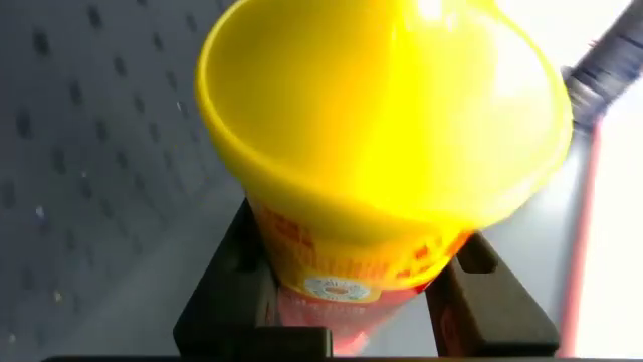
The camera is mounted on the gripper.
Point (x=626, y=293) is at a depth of 0.25 m.
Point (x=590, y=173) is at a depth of 0.32 m.
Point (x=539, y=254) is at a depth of 0.26 m.
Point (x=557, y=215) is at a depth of 0.29 m.
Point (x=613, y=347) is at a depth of 0.23 m.
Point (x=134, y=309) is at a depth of 0.23 m.
